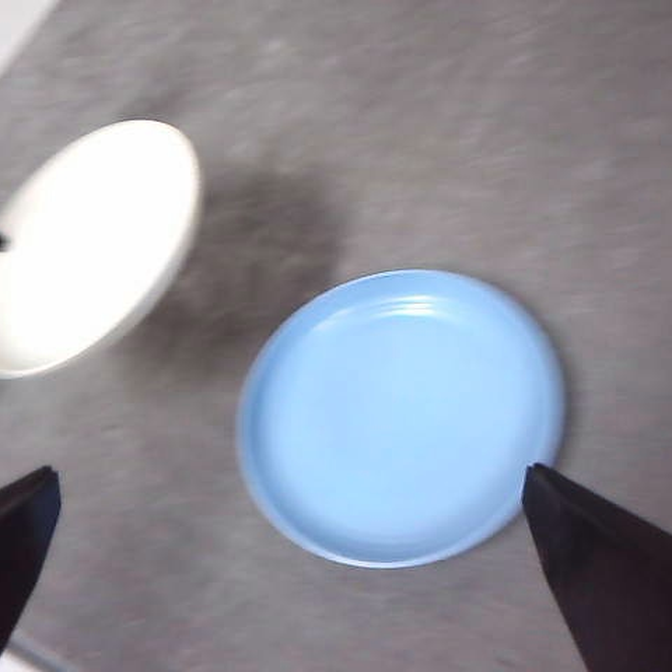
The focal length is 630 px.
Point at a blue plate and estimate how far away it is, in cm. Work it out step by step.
Position in the image: (402, 402)
Opposite edges: (238, 418), (562, 418)
Apparent span = 562 − 238 = 324 px
True span ≈ 20.2 cm
Depth = focal length × true span / apparent span = 630 × 20.2 / 324 = 39.3 cm
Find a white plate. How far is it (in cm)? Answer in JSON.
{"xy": [98, 227], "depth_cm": 44.4}
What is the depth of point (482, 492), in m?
0.369
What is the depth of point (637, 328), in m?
0.389
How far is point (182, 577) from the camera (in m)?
0.414
